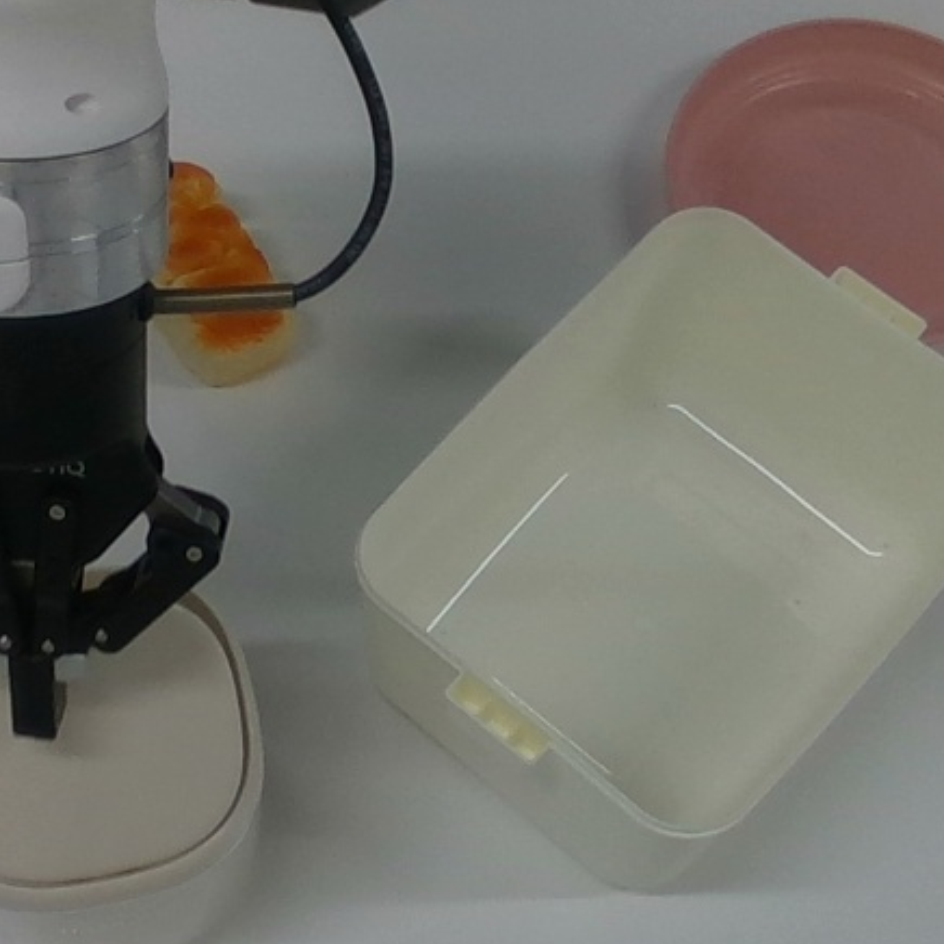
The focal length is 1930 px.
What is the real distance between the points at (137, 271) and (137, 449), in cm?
6.8
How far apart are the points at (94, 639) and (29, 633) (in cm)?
2.9
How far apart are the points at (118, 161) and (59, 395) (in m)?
0.073
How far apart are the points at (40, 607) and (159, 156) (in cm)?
16.1
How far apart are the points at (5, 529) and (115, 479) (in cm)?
4.2
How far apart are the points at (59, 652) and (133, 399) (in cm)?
10.3
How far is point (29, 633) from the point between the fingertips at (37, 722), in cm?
3.9
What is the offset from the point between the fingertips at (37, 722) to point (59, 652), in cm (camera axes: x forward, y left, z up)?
-3.5, -1.3, 2.6
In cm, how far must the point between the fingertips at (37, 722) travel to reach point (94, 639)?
5.5
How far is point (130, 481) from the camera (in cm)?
59.3
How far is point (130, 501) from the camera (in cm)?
59.7
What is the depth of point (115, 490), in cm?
59.5
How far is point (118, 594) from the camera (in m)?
0.639
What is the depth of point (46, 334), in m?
0.544
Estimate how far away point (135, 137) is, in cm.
51.6
